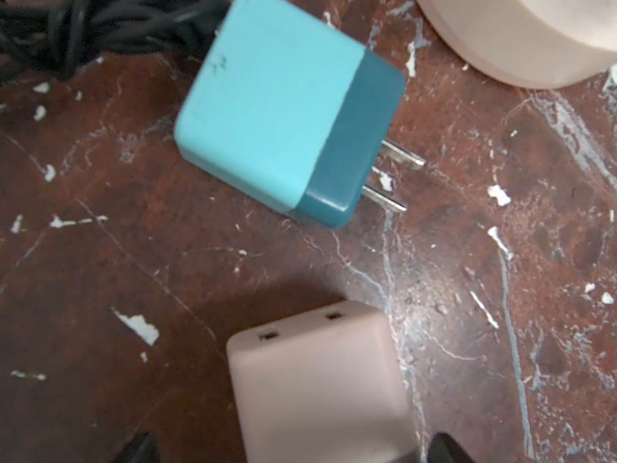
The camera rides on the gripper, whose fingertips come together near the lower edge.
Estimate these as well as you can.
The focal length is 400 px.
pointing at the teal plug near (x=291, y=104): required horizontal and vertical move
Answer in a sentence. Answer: To line the gripper up with the teal plug near (x=291, y=104), it should move 0.0 cm left and 7.1 cm up.
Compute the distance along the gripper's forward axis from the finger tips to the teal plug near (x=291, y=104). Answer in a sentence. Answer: Looking down the gripper's axis, the fingertips are behind the teal plug near (x=291, y=104) by 3.1 cm.
